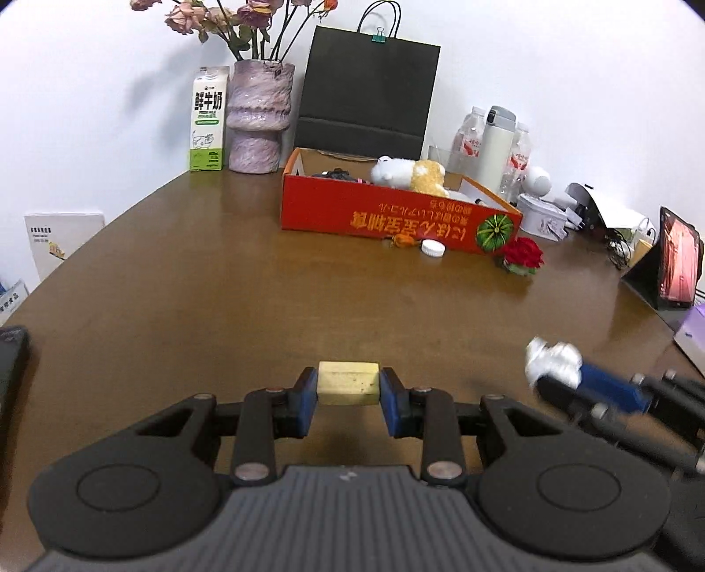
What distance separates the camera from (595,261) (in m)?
0.532

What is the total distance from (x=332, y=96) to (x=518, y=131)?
0.443m

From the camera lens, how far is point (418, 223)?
390mm

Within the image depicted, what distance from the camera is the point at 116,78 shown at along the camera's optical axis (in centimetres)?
52.3

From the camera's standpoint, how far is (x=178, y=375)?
18.6cm

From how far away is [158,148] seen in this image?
64.1 cm

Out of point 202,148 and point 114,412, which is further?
point 202,148

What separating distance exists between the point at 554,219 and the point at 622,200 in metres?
0.490

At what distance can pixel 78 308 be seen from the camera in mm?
213

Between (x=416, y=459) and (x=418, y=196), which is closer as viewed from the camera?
(x=416, y=459)

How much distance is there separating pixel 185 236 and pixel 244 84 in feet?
1.158

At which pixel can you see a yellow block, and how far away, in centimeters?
[348, 383], 14.4 centimeters

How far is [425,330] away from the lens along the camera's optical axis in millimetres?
264

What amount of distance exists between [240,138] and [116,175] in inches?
16.19

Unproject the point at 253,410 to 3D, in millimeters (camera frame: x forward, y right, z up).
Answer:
(86, -27, -34)

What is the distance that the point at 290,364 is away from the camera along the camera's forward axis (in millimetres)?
212

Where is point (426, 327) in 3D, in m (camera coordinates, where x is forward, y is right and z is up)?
(0.268, 0.064, -0.029)

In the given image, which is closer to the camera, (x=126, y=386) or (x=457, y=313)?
(x=126, y=386)
